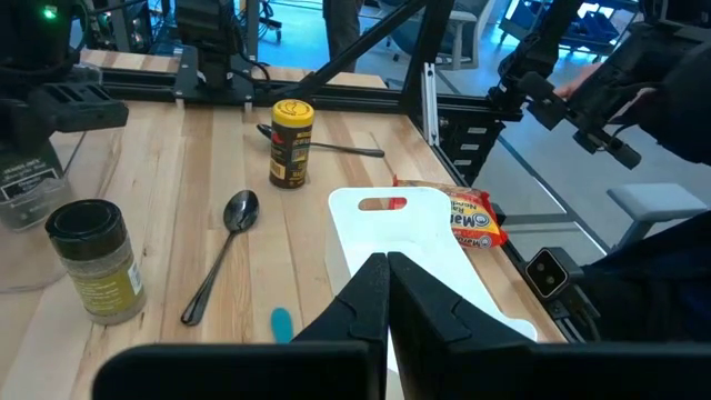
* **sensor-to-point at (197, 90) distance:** 586 mm.
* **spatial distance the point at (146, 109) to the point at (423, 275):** 611 mm.
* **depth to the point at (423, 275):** 88 mm.
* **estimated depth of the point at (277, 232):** 422 mm.
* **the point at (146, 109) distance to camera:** 562 mm.
